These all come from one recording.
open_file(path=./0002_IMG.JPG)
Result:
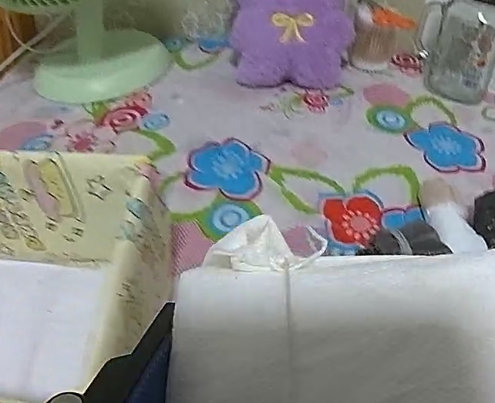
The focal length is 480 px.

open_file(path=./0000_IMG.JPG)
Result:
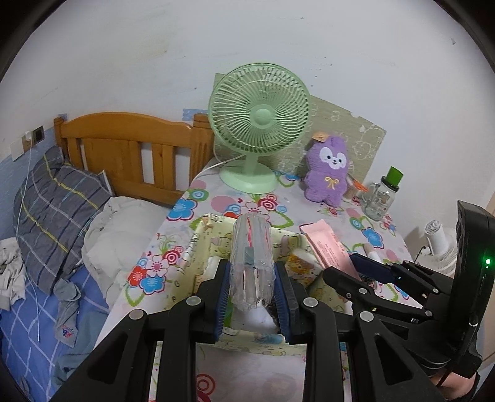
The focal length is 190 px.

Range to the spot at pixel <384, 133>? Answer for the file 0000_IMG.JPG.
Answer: Somewhere near 489 millimeters.
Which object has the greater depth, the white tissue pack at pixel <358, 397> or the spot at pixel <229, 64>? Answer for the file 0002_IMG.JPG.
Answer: It's the spot at pixel <229, 64>.
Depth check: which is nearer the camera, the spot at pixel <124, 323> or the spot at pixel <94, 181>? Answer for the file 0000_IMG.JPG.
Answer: The spot at pixel <124, 323> is closest.
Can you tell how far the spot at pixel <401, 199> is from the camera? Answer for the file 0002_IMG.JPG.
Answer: Around 378 millimeters.
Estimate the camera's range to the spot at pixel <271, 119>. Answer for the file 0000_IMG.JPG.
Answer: It's roughly 333 millimeters from the lens.
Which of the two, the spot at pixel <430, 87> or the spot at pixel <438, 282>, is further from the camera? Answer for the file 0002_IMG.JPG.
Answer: The spot at pixel <430, 87> is farther.
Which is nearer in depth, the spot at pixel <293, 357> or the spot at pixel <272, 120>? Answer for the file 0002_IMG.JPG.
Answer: The spot at pixel <293, 357> is in front.
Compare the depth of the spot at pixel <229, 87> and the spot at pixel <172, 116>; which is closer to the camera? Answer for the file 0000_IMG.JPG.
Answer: The spot at pixel <229, 87> is nearer the lens.
